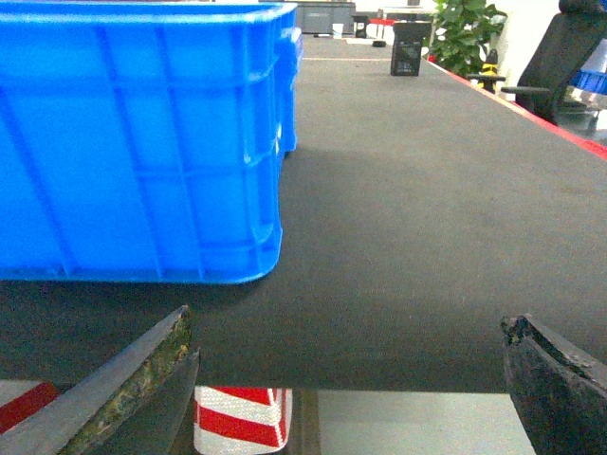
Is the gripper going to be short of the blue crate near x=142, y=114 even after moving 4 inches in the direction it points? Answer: yes
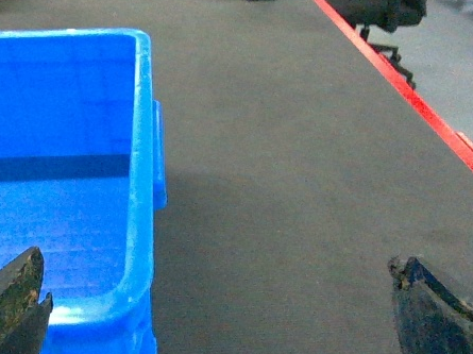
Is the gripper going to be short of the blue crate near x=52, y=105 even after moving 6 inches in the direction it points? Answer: yes
